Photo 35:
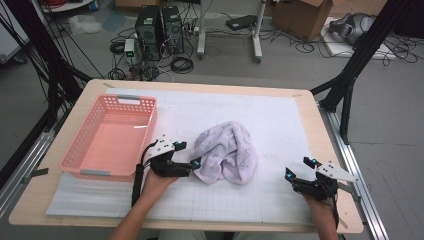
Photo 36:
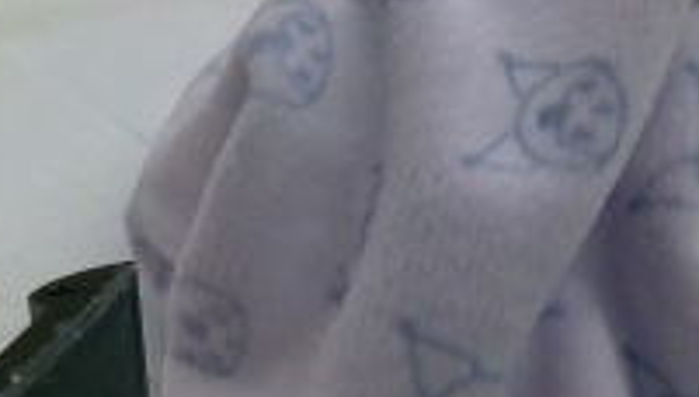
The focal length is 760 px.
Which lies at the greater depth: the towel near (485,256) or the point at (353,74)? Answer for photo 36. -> the point at (353,74)
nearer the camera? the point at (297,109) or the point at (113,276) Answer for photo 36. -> the point at (113,276)
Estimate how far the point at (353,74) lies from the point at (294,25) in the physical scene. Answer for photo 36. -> 1.3cm
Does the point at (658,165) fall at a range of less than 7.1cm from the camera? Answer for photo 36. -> no
